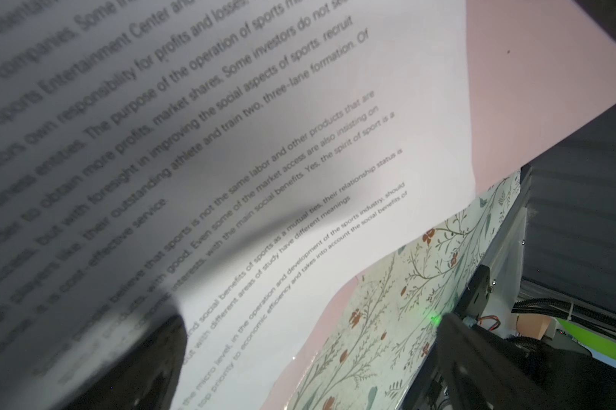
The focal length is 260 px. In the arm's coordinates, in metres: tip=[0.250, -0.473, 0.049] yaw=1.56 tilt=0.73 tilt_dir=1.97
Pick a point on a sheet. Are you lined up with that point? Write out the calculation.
Sheet: pixel (208, 124)
Spot straight below the gripper: (264, 288)
Gap right in the image ≈ -0.024 m
Gap up in the image ≈ 0.069 m
Image right, in the arm's axes = (cos(yaw), sin(yaw)) = (cos(1.56), sin(1.56)) = (0.011, 1.000)
Image up, in the arm's axes = (-sin(yaw), cos(yaw)) = (-1.000, 0.011)
Move = gap right × image right + gap up × image up = -0.024 × (0.011, 1.000) + 0.069 × (-1.000, 0.011) = (-0.069, -0.023) m
New position = tip + move = (0.250, -0.473) + (-0.069, -0.023) = (0.181, -0.496) m
Length of the move = √((-0.069)² + (-0.023)²) = 0.073 m
Lined up (within 0.02 m)? 0.073 ≥ 0.02, so no
